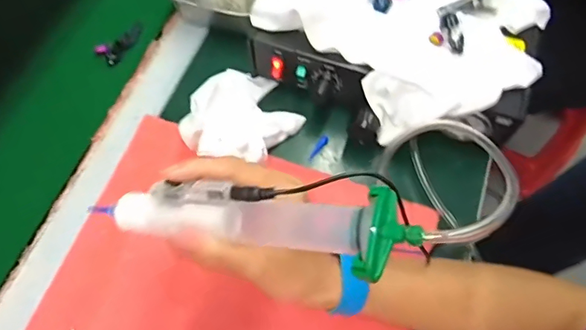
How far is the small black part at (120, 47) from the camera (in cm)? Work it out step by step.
Opposite edges: (94, 54), (142, 26)
Real size: about 5.4 cm
Size in the image = sqrt((142 - 94)^2 + (54 - 26)^2) = 56 px
Focal length: about 470 px
Distance from the camera = focal length * real size / size in the image = 470 * 5.4 / 56 = 45.3 cm
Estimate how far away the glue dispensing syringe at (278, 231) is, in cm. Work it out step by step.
Opposite edges: (117, 224), (425, 233)
Real size: about 17.0 cm
Size in the image = sqrt((425 - 117)^2 + (233 - 224)^2) = 308 px
Distance from the camera = focal length * real size / size in the image = 470 * 17.0 / 308 = 25.9 cm
